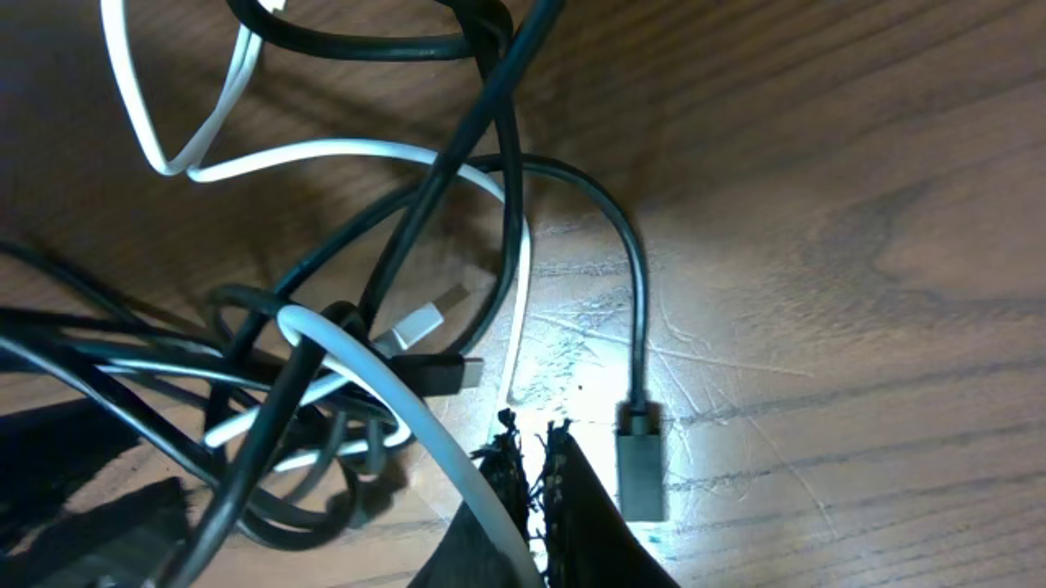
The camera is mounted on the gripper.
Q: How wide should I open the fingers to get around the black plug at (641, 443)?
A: 1.4 cm
